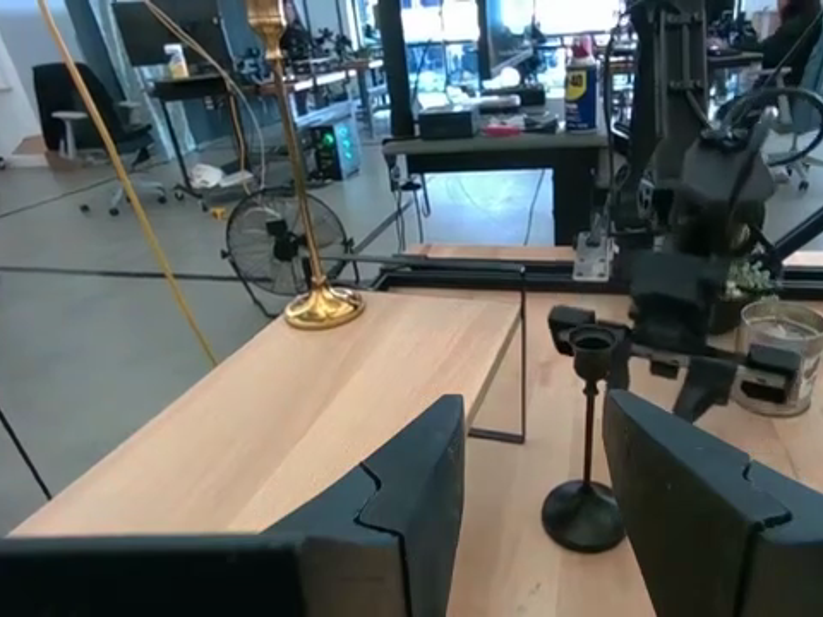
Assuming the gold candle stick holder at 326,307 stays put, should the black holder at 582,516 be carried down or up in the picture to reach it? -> up
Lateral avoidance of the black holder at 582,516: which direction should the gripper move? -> left
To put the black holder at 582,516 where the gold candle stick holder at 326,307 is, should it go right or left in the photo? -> left
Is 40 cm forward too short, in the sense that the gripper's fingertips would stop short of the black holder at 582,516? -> no
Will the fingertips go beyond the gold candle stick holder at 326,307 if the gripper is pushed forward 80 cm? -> yes
